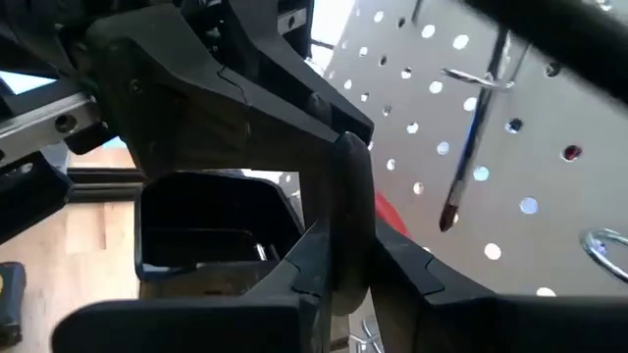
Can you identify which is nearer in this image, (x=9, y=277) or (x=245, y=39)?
(x=245, y=39)

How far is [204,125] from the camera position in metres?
0.105

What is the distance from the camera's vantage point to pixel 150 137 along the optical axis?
0.109 m

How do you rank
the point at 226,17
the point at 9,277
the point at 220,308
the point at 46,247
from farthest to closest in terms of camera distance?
the point at 46,247, the point at 9,277, the point at 226,17, the point at 220,308

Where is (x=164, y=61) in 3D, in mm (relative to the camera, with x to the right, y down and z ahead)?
(-44, -33, 89)

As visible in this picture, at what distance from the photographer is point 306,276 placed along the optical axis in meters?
0.067

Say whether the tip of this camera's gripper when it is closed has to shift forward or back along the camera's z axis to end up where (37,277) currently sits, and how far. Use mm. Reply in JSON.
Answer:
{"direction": "forward", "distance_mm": 251}

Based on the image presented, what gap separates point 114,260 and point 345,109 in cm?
43.4

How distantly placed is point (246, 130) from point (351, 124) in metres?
0.033

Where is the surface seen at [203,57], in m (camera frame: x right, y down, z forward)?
(-0.036, -0.037, 0.097)

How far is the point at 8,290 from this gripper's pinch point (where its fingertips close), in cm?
37.2

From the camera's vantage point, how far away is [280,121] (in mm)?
91

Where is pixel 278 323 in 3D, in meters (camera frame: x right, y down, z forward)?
(-0.005, 0.016, 0.036)

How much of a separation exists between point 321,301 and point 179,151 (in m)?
0.080

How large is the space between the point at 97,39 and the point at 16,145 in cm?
4.1

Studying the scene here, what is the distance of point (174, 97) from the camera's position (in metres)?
0.102

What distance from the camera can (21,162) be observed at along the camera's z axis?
10.7 cm

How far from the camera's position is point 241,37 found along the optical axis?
0.363ft

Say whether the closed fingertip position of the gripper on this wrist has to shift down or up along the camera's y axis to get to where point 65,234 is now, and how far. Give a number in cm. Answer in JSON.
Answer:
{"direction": "down", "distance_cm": 5.7}

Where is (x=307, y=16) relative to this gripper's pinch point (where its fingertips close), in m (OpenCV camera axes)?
(-0.019, -0.110, 0.071)

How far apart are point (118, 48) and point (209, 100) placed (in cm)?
2.6

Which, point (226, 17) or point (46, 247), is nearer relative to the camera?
point (226, 17)

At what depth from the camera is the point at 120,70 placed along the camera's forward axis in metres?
0.088

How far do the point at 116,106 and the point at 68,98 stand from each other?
0.014 meters

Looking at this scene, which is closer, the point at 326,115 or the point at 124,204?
the point at 326,115

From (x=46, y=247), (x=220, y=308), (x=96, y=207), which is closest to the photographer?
(x=220, y=308)

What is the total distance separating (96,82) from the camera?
8.9 centimetres
